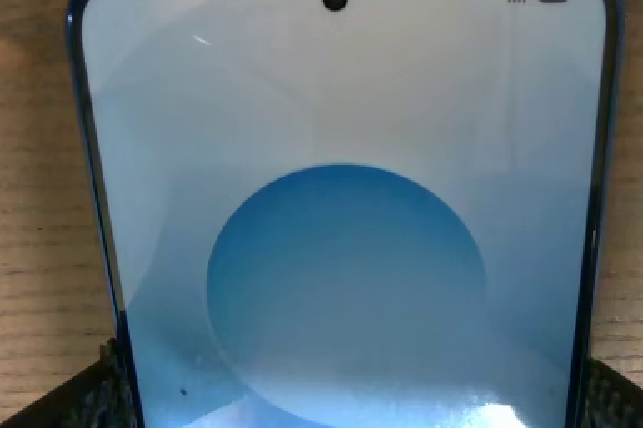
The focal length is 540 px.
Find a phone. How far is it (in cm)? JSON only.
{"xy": [345, 104], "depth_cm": 7.3}
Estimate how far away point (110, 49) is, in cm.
7.2
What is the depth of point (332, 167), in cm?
7.6
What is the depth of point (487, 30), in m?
0.070
